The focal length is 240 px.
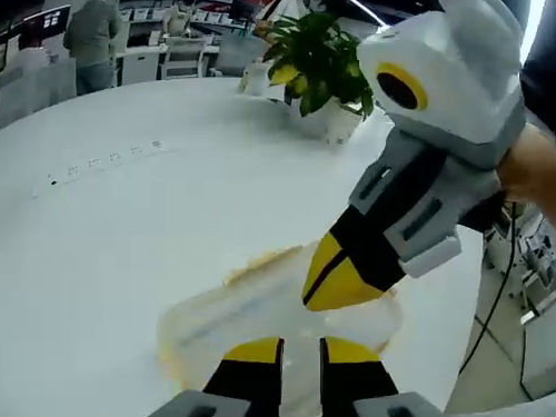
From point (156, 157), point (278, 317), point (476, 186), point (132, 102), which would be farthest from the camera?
point (132, 102)

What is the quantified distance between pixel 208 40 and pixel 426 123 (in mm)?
3374

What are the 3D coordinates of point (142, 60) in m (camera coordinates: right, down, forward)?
(-1.628, -1.758, 2.017)

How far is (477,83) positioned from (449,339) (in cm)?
32.2

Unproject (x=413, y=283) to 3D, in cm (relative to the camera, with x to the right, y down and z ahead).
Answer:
(19.3, 10.5, 28.5)

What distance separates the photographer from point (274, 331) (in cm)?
19.7

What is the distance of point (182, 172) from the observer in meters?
0.343

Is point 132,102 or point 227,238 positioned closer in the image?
point 227,238

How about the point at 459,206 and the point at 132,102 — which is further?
the point at 132,102

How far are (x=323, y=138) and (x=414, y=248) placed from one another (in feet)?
1.743

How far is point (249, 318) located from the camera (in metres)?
0.203

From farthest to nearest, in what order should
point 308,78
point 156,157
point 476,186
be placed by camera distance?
point 308,78 → point 156,157 → point 476,186

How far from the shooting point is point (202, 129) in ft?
1.546

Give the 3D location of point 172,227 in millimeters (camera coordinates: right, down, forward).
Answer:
(-126, 20, 262)

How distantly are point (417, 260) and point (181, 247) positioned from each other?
9.08 inches

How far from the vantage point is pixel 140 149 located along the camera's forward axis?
1.205 ft

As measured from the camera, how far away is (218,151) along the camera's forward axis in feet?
1.356

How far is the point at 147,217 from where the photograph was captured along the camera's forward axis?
0.860ft

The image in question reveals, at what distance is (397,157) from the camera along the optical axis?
0.120 m

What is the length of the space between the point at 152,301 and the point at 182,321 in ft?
0.121

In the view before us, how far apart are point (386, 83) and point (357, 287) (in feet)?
0.334

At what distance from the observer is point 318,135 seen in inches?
22.74

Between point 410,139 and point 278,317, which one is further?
point 278,317
